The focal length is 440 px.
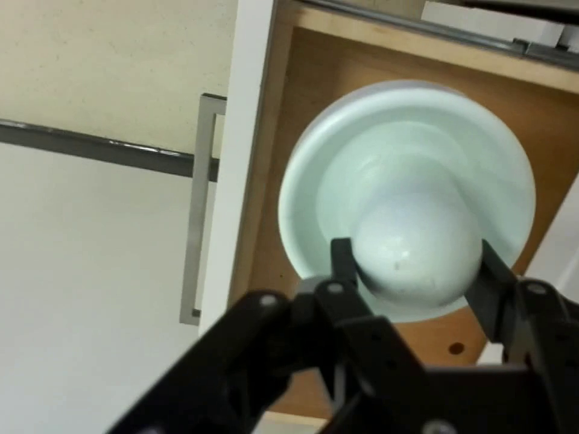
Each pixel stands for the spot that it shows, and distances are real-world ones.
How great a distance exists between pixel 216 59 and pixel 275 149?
2.679 feet

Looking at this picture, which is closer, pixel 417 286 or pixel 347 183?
pixel 417 286

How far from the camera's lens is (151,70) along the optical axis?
3.841ft

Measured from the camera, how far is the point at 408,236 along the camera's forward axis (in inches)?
5.75

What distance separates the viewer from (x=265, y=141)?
0.32m

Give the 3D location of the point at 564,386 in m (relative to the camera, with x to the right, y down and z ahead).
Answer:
(0.050, 0.031, 0.077)

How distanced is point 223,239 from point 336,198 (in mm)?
158

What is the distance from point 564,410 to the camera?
7.0cm

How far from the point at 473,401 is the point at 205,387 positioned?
5.3 centimetres

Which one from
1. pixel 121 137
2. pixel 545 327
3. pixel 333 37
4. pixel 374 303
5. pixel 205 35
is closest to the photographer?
pixel 545 327

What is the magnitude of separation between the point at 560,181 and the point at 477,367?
1.336 ft

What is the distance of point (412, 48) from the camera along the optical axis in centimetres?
29.9

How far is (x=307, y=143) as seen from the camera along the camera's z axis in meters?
0.17

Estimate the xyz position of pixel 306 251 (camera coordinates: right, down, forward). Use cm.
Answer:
(0.8, 1.5, 19.0)

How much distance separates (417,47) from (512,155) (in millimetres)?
164

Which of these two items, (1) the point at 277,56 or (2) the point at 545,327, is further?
(1) the point at 277,56

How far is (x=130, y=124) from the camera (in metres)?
1.25

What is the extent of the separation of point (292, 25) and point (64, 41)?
106.9 centimetres

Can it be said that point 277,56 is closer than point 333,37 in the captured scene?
Yes

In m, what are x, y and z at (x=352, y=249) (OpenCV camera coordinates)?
(0.022, 0.012, 0.154)

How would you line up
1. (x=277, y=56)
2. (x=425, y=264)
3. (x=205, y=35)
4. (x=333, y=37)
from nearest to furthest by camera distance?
(x=425, y=264), (x=277, y=56), (x=333, y=37), (x=205, y=35)

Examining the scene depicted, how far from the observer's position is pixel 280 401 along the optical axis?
21.82 inches

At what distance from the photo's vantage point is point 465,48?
0.29 meters
